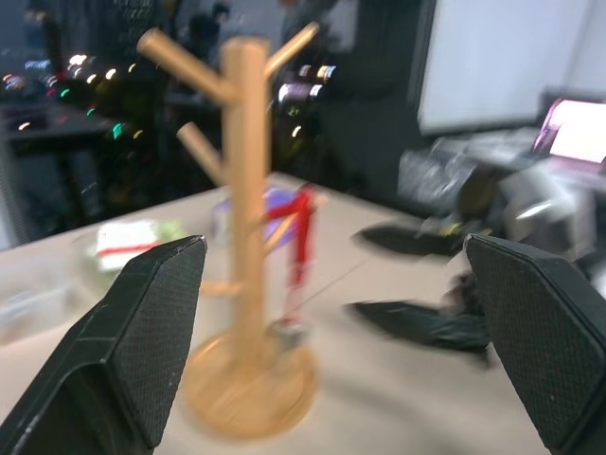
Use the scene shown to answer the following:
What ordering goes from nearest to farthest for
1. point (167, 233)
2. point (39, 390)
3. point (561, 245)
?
point (39, 390) → point (561, 245) → point (167, 233)

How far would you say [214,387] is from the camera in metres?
0.333

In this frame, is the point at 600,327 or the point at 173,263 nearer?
the point at 600,327

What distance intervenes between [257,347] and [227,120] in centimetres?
21.1

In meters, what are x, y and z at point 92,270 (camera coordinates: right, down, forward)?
(-0.276, 0.056, 0.488)

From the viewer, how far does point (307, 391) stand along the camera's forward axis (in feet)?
1.101

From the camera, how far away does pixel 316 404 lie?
329 mm

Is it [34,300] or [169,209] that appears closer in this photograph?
[34,300]

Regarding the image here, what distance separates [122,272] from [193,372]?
30.8 centimetres

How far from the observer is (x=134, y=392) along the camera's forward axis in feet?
0.205

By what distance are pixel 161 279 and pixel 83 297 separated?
0.422 metres

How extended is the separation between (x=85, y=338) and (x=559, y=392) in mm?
82

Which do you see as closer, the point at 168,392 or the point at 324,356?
the point at 168,392

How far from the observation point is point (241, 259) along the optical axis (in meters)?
0.303

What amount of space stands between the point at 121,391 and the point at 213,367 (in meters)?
0.314

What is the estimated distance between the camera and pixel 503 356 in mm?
84

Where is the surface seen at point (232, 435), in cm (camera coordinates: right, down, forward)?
(-5.6, 16.5, 29.5)

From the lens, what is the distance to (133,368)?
0.205ft

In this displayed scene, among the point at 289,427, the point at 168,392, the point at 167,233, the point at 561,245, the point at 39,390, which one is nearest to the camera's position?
the point at 39,390

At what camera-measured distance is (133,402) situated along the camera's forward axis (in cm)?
6.2

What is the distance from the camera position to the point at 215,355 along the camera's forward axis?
362 millimetres

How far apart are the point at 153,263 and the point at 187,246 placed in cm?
1.4

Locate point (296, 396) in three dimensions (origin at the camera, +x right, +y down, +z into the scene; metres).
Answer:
(-0.005, 0.149, 0.329)
